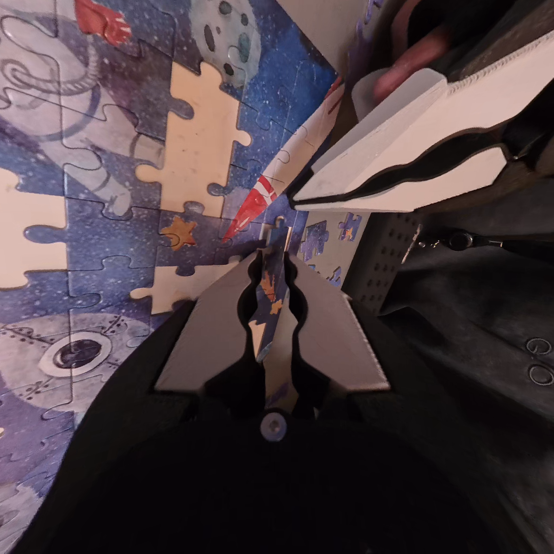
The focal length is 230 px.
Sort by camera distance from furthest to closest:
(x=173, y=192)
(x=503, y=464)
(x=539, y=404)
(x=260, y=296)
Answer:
(x=539, y=404) > (x=503, y=464) > (x=260, y=296) > (x=173, y=192)

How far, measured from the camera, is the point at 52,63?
0.219 feet

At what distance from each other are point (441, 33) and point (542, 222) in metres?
0.340

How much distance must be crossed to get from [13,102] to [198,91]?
0.058m

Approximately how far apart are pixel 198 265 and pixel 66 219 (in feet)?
0.187

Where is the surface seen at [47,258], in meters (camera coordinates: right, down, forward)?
(-0.081, -0.007, 0.083)

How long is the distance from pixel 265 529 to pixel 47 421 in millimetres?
122

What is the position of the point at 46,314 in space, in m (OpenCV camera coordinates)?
(-0.088, 0.014, 0.089)

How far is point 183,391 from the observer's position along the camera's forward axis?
63 mm

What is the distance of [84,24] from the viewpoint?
0.068 m

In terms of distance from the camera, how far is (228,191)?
123mm

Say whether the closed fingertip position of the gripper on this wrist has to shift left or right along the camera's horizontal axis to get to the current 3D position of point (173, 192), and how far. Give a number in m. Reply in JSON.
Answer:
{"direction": "left", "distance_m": 0.046}

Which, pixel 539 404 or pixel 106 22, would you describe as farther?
pixel 539 404

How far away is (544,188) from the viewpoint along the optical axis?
0.915 ft

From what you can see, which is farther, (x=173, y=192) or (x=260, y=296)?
(x=260, y=296)

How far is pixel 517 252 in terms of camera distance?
32.1cm

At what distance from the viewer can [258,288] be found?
0.565 feet

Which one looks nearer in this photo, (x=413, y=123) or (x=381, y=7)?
(x=413, y=123)

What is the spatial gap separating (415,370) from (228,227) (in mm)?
109

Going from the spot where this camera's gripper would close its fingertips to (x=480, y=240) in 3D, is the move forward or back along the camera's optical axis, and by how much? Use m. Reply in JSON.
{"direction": "forward", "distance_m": 0.184}

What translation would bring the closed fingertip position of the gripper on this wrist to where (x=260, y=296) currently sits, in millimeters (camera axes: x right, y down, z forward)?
(-12, 30, 25)

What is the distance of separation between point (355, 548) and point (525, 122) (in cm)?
16.5

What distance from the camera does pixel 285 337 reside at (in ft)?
0.764

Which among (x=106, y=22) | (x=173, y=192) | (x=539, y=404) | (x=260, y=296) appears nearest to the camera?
(x=106, y=22)

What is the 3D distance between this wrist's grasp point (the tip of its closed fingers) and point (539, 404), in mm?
386

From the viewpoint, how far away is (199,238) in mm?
122

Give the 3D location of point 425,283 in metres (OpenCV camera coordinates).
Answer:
(0.256, 0.011, 0.401)
